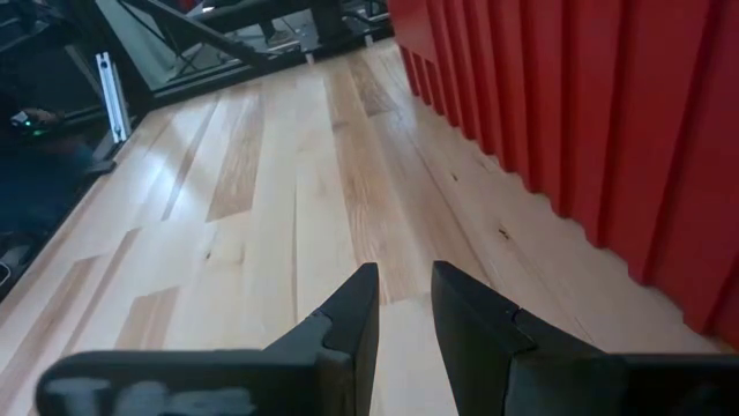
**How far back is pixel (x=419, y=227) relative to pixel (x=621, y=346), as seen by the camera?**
96mm

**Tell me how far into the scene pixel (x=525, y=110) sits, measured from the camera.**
231mm

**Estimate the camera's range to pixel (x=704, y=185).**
137mm

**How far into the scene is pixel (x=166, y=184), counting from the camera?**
430mm

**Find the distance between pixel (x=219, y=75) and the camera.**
667mm

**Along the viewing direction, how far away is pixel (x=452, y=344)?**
87mm

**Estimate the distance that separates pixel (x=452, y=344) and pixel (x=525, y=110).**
188mm

